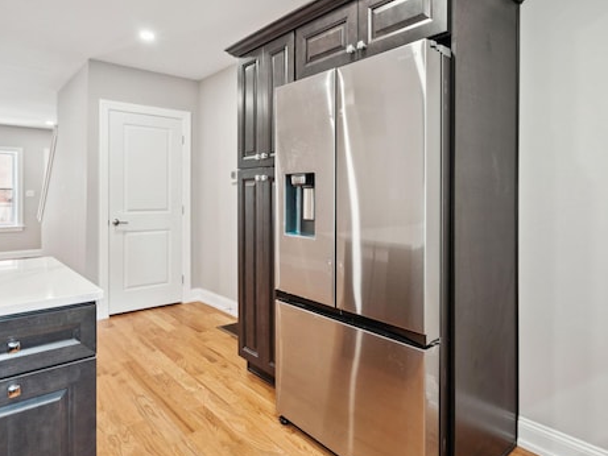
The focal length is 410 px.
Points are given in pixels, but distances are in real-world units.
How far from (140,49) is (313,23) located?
232 cm

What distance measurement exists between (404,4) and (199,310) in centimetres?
363

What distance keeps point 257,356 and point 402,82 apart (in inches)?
76.4

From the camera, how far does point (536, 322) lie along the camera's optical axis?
1.99m

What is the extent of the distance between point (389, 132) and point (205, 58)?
9.72 feet

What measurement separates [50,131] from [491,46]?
870cm

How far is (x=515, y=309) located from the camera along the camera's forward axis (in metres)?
2.01

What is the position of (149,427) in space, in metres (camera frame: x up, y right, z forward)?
(-1.05, -0.82, 2.24)

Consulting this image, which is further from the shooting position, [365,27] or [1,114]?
[1,114]

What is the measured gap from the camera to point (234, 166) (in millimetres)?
4113

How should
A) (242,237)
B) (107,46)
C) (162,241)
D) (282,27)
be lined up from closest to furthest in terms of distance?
(282,27) → (242,237) → (107,46) → (162,241)

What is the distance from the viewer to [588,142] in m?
1.78

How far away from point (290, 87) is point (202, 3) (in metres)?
1.34

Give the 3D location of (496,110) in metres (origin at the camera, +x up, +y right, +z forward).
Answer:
(0.52, 0.85, 1.80)

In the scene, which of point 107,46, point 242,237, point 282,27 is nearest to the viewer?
point 282,27

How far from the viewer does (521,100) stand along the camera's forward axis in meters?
1.97

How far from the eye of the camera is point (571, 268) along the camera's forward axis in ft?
6.10

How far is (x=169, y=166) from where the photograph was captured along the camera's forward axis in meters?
4.50

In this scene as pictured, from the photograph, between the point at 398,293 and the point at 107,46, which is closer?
the point at 398,293

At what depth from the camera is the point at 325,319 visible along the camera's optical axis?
1.93m

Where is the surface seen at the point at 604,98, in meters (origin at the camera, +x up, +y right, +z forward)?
(0.55, 1.27, 1.72)

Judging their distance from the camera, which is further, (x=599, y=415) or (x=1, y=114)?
(x=1, y=114)

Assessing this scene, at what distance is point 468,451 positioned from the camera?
5.57ft
